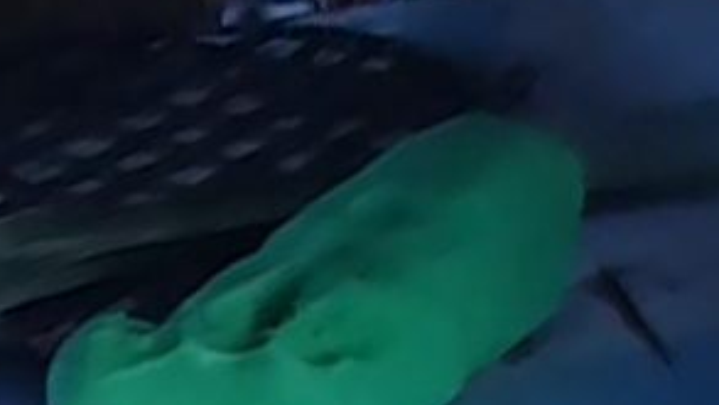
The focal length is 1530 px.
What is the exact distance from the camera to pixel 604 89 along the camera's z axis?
816 millimetres

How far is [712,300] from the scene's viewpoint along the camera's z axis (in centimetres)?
59.0

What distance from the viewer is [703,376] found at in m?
0.545

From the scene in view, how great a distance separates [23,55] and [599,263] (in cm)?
39.9

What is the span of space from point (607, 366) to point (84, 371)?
8.24 inches

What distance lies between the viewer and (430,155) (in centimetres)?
54.8

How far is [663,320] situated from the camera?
58.0cm

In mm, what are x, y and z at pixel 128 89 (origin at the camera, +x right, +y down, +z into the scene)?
(-130, -64, 875)

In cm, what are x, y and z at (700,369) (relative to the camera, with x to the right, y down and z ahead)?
(12.4, 6.1, 54.9)

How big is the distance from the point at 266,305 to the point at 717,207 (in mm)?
253

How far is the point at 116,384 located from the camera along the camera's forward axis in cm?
43.5

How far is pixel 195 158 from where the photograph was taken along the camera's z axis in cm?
78.1

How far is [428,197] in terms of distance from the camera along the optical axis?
1.740 feet

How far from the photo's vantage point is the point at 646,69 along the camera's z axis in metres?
0.834

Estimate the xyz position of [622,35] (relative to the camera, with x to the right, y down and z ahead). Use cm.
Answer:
(15.4, -9.8, 88.6)

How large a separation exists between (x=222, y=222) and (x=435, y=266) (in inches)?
6.48

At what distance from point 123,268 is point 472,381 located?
0.585 feet

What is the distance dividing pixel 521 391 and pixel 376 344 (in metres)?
0.079
